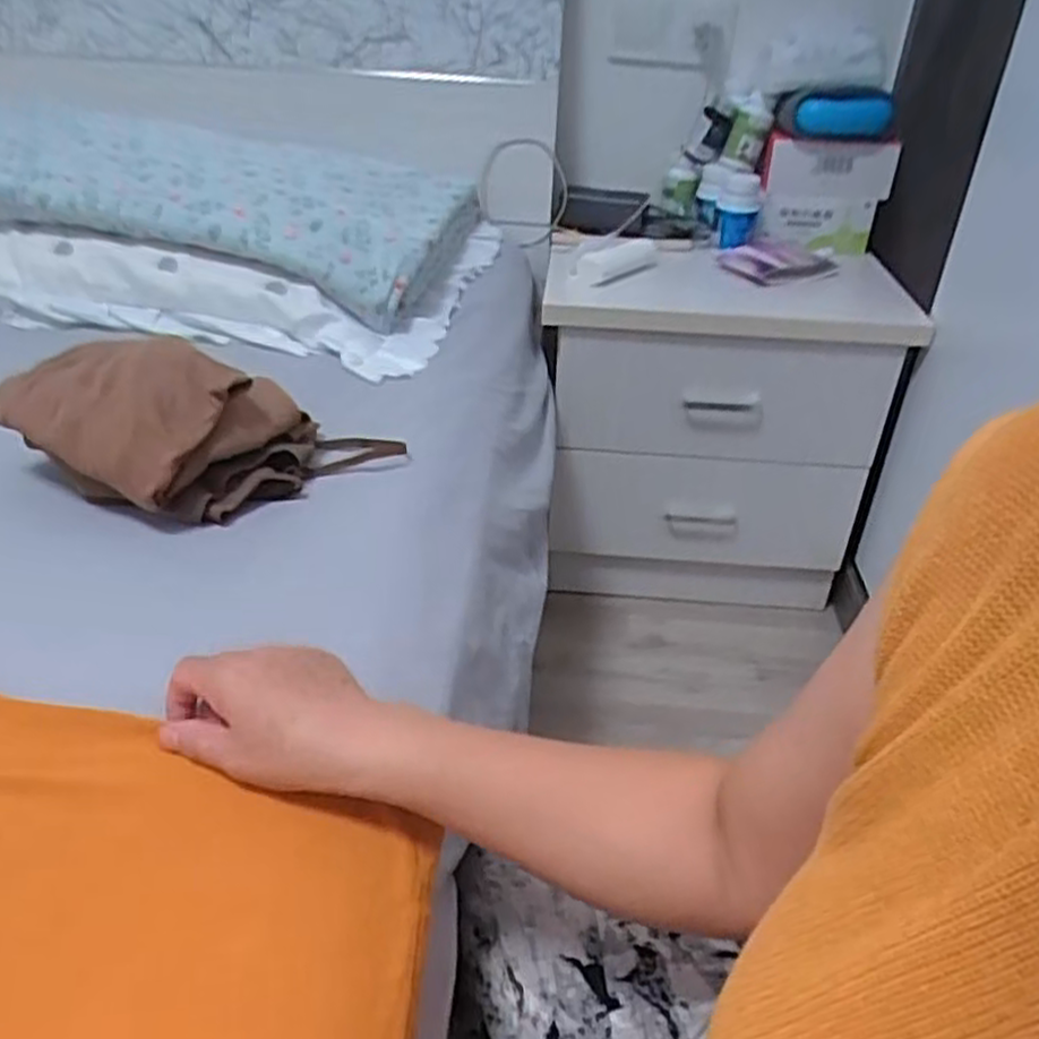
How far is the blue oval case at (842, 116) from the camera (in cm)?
115.6
